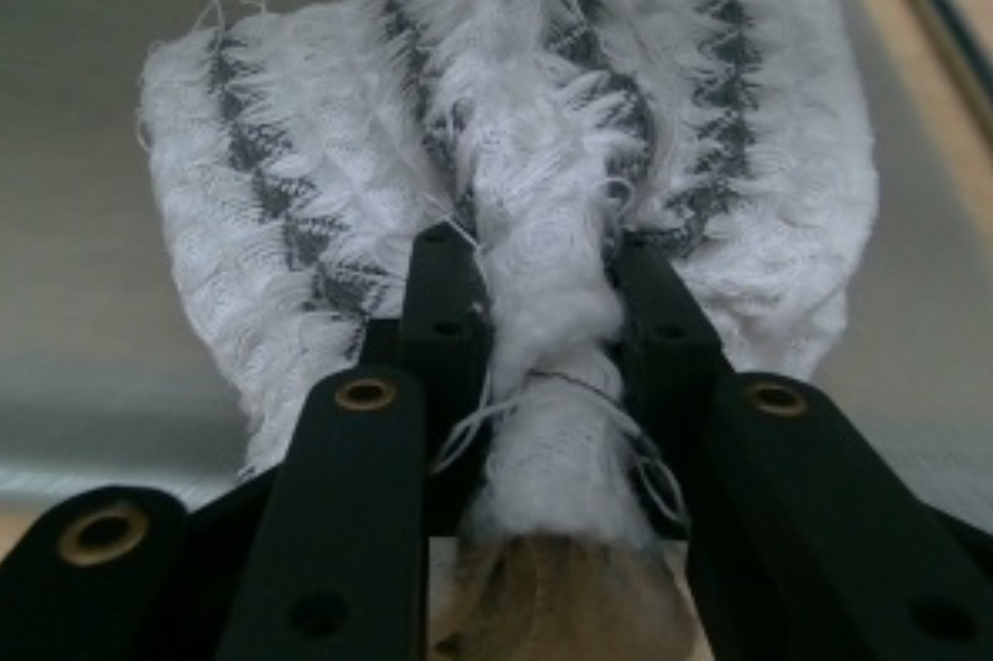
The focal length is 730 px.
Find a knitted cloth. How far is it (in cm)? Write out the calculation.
Position in the image: (585, 95)
Opposite edges: (201, 336), (872, 185)
Span in pixels = sqrt((872 - 201)^2 + (336 - 185)^2) = 688 px
Actual span ≈ 10.0 cm
Distance from the camera = focal length * actual span / span in pixels = 730 * 10.0 / 688 = 10.6 cm
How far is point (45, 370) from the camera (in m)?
0.156
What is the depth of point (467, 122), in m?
0.105
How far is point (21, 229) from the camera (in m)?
0.179
